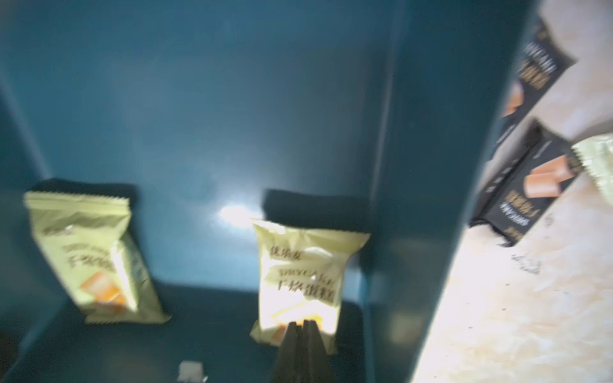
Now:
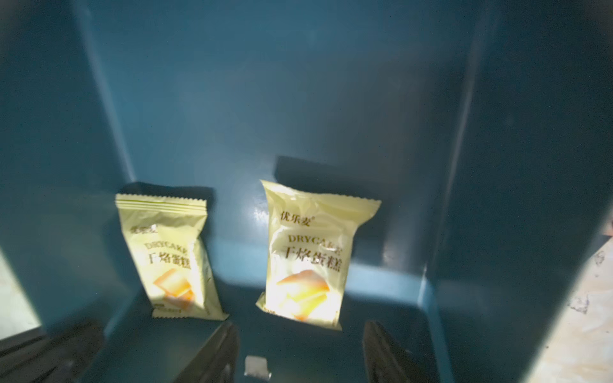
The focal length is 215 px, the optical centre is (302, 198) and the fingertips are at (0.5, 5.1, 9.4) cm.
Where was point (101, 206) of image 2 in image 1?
[8, 205]
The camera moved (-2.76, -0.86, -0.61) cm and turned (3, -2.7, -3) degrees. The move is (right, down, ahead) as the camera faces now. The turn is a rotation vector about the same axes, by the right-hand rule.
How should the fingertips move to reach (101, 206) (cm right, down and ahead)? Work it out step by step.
Same point in image 1: (8, 205)
Lens distortion: small
Corrected for the turn = (8, 205) rotated by (-3, 2.7, 3) degrees = (35, 201)
Parallax in x = 35 − 101 = -66 px
Pixels from centre = 35 − 302 = -267 px
Depth = (focal length × move right − pixels from centre × move ahead) / parallax = (215 × (-2.76) − (-267) × (-0.61)) / (-66) = (-593.4 − 162.87) / (-66) = -756.27 / (-66) = 11.5 cm
Right of the camera = (x − centre x) × depth / focal length = (101 − 302) × 11.5 / 215 = -10.8 cm
Down from the camera = (y − centre y) × depth / focal length = (206 − 198) × 11.5 / 215 = 0.4 cm
Offset = (right, down, depth) − fingertips = (-10.8, 0.4, 11.5) − (0.5, 5.1, 9.4) = (-11.3, -4.7, 2.1) cm
If I closed now, would that point be between the fingertips? no
